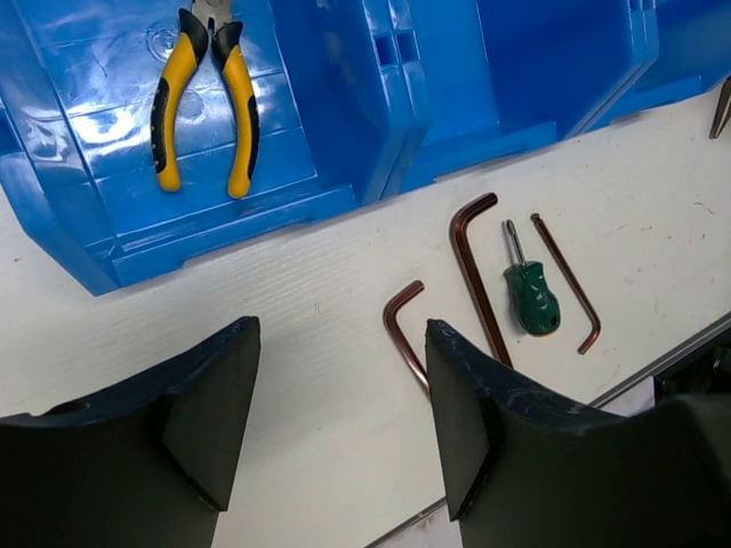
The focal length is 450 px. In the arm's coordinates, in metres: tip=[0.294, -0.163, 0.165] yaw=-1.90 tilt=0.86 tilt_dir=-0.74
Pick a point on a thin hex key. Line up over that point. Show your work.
Thin hex key: pixel (415, 288)
Spot straight below the gripper: (250, 278)
Error right in the image ≈ 0.119 m
Error up in the image ≈ -0.012 m
Image right, in the arm's axes = (cos(yaw), sin(yaw)) = (cos(-1.90), sin(-1.90)) = (-0.323, -0.946)
Image up, in the arm's axes = (-sin(yaw), cos(yaw)) = (0.946, -0.323)
Move = error right × image right + error up × image up = 0.119 × (-0.323, -0.946) + (-0.012) × (0.946, -0.323) = (-0.050, -0.109) m
New position = tip + move = (0.294, -0.163) + (-0.050, -0.109) = (0.244, -0.272) m
Length of the move = √((-0.050)² + (-0.109)²) = 0.120 m
Already lined up (within 0.02 m)? 0.120 ≥ 0.02, so no
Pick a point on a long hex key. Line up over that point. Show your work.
Long hex key: pixel (473, 210)
Spot straight below the gripper: (250, 278)
Error right in the image ≈ 0.164 m
Error up in the image ≈ 0.045 m
Image right, in the arm's axes = (cos(yaw), sin(yaw)) = (cos(-1.90), sin(-1.90)) = (-0.323, -0.946)
Image up, in the arm's axes = (-sin(yaw), cos(yaw)) = (0.946, -0.323)
Move = error right × image right + error up × image up = 0.164 × (-0.323, -0.946) + 0.045 × (0.946, -0.323) = (-0.010, -0.170) m
New position = tip + move = (0.294, -0.163) + (-0.010, -0.170) = (0.284, -0.333) m
Length of the move = √((-0.010)² + (-0.170)²) = 0.170 m
Already lined up (within 0.02 m)? 0.170 ≥ 0.02, so no
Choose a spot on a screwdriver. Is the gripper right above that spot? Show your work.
Screwdriver: pixel (537, 311)
Spot straight below the gripper: (250, 278)
Error right in the image ≈ 0.218 m
Error up in the image ≈ -0.033 m
Image right, in the arm's axes = (cos(yaw), sin(yaw)) = (cos(-1.90), sin(-1.90)) = (-0.323, -0.946)
Image up, in the arm's axes = (-sin(yaw), cos(yaw)) = (0.946, -0.323)
Move = error right × image right + error up × image up = 0.218 × (-0.323, -0.946) + (-0.033) × (0.946, -0.323) = (-0.102, -0.196) m
New position = tip + move = (0.294, -0.163) + (-0.102, -0.196) = (0.192, -0.359) m
Length of the move = √((-0.102)² + (-0.196)²) = 0.221 m
Lined up (within 0.02 m)? 0.221 ≥ 0.02, so no
